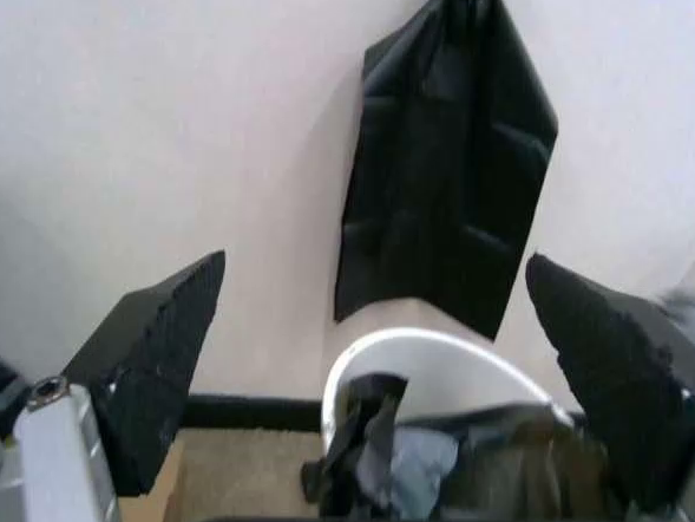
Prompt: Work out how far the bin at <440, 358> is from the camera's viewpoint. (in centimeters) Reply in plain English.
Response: From the viewpoint of this photo, the bin at <440, 358> is 45.9 centimeters away.

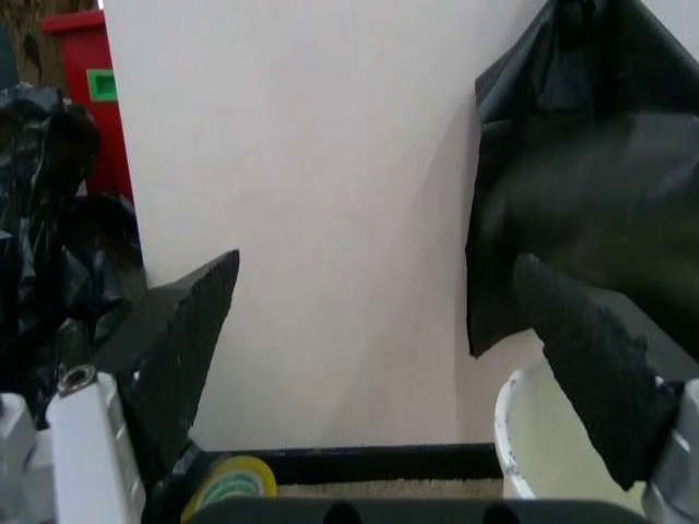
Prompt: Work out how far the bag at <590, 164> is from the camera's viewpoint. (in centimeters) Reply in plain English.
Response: From the viewpoint of this photo, the bag at <590, 164> is 43.8 centimeters away.

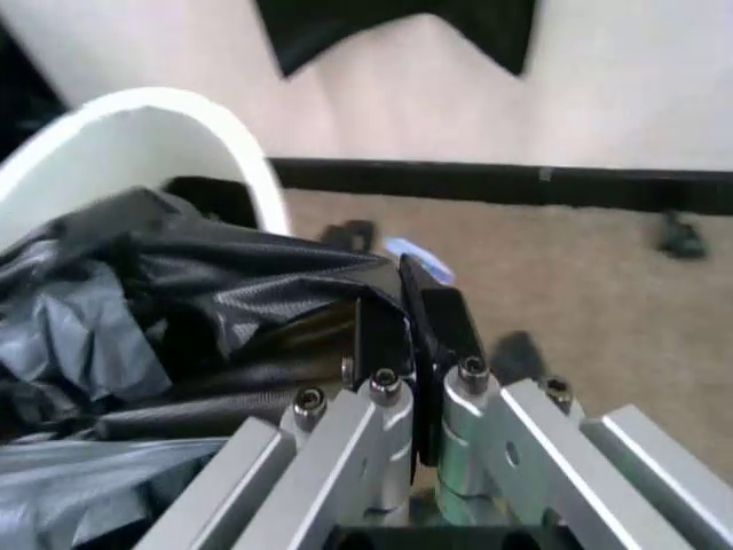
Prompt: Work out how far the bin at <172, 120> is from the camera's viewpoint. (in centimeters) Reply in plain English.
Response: From the viewpoint of this photo, the bin at <172, 120> is 23.4 centimeters away.

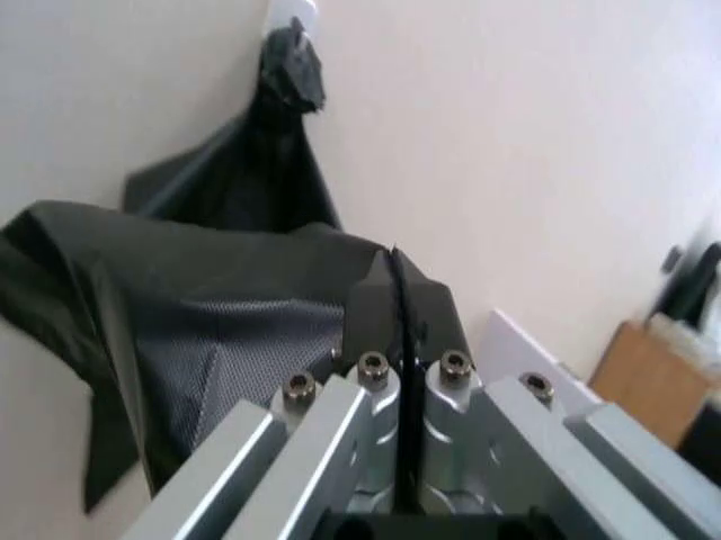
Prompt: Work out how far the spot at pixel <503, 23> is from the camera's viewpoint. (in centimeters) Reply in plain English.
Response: From the viewpoint of this photo, the spot at pixel <503, 23> is 53.9 centimeters away.

